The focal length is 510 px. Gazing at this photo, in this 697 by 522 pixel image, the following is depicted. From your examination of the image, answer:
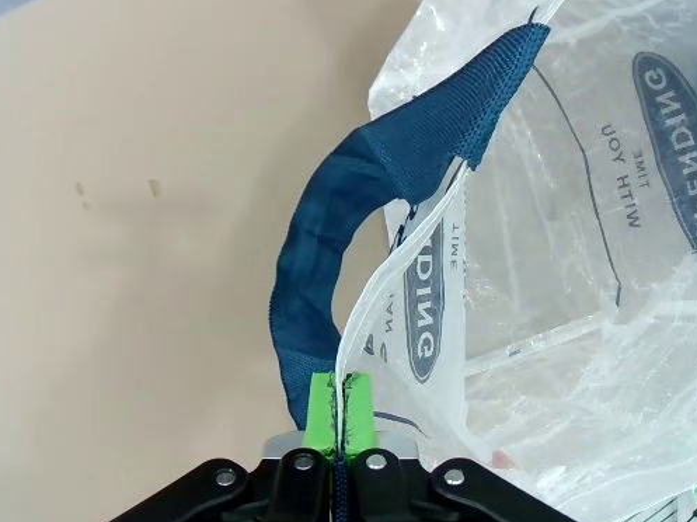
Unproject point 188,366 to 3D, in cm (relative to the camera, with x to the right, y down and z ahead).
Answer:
(-11.9, 7.9, 36.1)

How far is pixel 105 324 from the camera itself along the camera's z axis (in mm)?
348

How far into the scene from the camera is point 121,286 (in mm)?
349

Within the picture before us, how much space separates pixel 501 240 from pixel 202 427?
27.6cm

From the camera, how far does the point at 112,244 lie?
0.345m

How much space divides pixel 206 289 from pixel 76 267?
0.335 ft

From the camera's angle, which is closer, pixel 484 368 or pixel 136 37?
pixel 136 37

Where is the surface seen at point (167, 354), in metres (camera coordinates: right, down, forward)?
(-0.134, 0.070, 0.358)

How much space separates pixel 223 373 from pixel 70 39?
28.6 centimetres

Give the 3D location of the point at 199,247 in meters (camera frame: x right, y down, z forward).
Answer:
(-0.107, -0.009, 0.357)

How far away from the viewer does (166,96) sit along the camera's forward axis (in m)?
0.345

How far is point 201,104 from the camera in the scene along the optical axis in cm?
35.0

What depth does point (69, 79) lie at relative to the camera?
33.0cm

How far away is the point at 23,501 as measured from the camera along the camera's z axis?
13.45 inches

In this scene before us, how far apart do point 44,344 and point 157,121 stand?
0.192m

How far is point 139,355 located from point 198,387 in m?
0.051

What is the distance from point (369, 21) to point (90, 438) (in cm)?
39.5

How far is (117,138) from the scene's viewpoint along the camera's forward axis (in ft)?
1.118

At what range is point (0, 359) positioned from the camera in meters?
0.333
